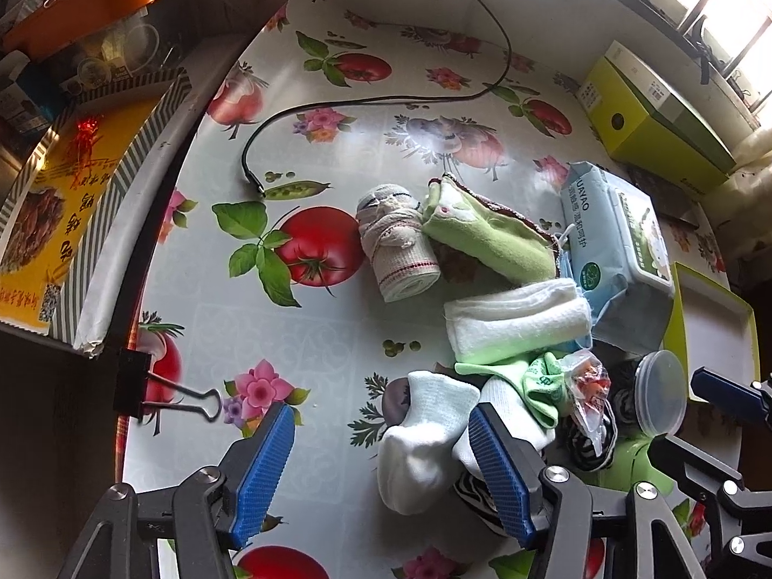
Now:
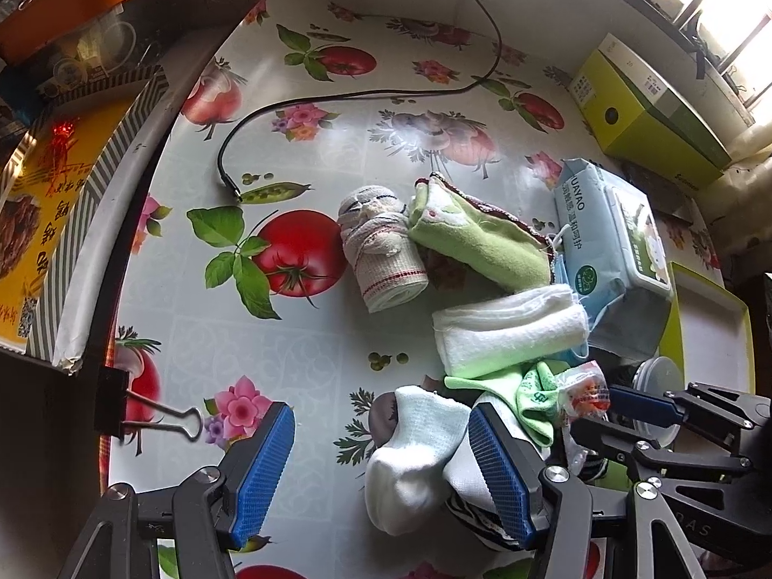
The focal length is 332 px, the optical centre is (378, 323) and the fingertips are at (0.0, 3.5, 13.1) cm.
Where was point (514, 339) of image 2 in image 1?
[520, 329]
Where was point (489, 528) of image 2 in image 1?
[495, 510]
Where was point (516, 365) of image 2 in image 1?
[523, 353]
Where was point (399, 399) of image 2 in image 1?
[411, 381]
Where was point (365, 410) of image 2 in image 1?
[378, 394]
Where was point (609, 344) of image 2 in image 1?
[613, 338]
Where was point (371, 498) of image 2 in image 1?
[382, 476]
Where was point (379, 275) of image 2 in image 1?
[394, 265]
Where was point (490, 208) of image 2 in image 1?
[498, 207]
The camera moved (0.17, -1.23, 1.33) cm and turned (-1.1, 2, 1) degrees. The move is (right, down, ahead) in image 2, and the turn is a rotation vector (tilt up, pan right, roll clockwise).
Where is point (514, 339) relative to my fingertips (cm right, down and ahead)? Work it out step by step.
Same point in image 1: (520, 329)
Lens distortion: too large to triangulate
Depth by eye ≈ 19.6 cm
Right of the camera ≈ 8.5 cm
Down from the camera ≈ 1.0 cm
From the fingertips = (right, down, depth) - fingertips = (8.5, 1.0, 19.6) - (0.0, 3.5, 13.1) = (8.5, -2.5, 6.5) cm
Would the fingertips close on that exact spot? no
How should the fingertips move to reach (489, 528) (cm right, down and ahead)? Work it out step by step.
Same point in image 1: (495, 510)
Lens distortion: too large to triangulate
Depth by eye ≈ 17.0 cm
Right of the camera ≈ 6.9 cm
Down from the camera ≈ 12.7 cm
From the fingertips = (right, down, depth) - fingertips = (6.9, 12.7, 17.0) - (0.0, 3.5, 13.1) = (6.9, 9.2, 3.9) cm
Would the fingertips close on that exact spot? no
